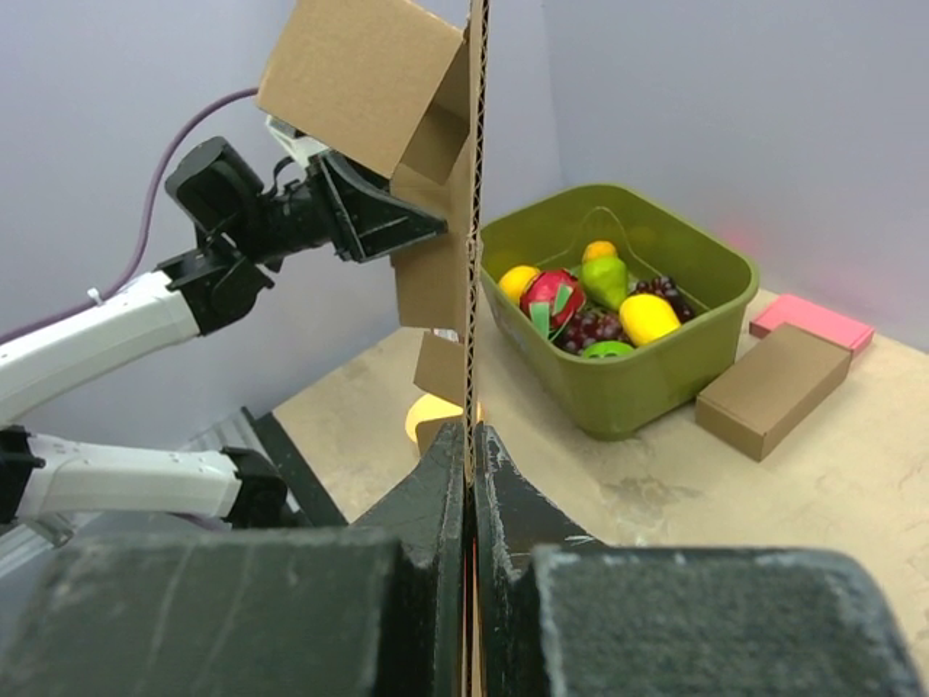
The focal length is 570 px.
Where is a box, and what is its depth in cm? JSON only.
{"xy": [775, 385], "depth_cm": 68.3}
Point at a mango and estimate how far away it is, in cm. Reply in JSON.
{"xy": [646, 315], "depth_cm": 72.7}
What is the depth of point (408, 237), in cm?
50.7
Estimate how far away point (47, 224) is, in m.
0.682
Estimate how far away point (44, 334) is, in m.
0.473
